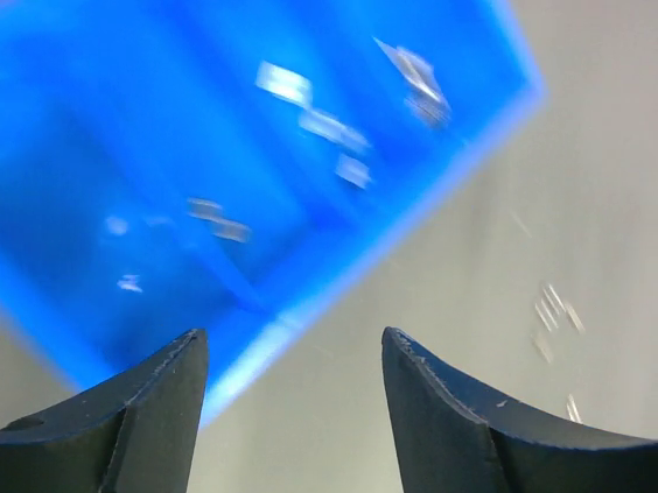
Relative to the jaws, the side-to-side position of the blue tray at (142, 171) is 9.6 cm left.
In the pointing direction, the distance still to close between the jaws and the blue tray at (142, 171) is 15.6 cm.
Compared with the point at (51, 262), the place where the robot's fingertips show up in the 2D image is lower.
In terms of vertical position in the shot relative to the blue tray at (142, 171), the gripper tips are further down.
